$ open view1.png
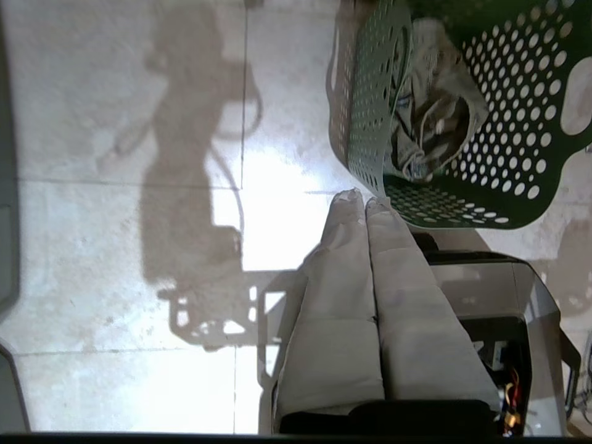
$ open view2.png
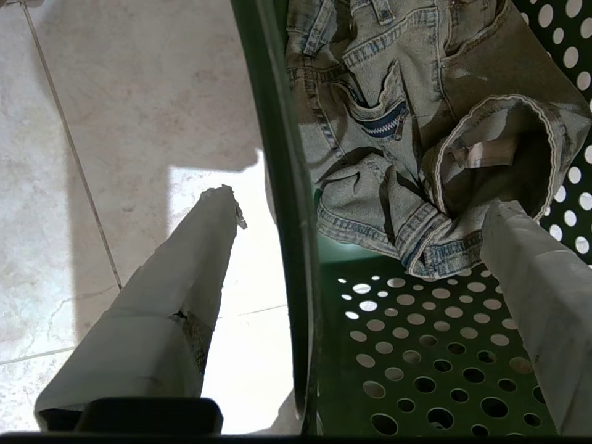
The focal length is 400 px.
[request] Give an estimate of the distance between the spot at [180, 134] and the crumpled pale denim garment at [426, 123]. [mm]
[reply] 246 mm
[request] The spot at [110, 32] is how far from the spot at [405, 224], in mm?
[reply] 333 mm
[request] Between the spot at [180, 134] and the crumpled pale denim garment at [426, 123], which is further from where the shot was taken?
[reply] the spot at [180, 134]
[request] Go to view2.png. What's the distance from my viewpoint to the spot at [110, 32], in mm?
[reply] 397 mm
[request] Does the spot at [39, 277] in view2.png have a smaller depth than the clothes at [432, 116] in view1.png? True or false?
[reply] true
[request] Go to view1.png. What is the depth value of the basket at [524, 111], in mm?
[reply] 620 mm
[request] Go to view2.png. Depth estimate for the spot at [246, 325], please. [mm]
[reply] 479 mm
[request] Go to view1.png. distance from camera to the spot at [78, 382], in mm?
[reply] 853 mm
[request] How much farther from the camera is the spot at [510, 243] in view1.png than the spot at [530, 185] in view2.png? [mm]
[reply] 601 mm
